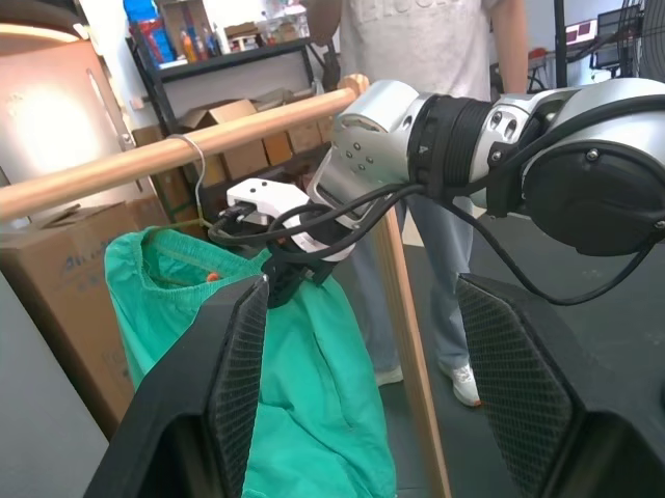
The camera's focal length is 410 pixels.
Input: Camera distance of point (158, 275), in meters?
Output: About 0.369 metres
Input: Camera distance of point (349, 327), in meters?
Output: About 0.396 metres
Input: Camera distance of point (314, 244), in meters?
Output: About 0.325 metres
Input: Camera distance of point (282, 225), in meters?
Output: About 0.322 metres
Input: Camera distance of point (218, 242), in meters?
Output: About 0.323 metres
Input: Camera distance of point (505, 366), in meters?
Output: About 0.080 metres
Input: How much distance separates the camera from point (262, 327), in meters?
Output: About 0.097 metres
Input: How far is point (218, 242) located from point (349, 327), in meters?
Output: About 0.152 metres
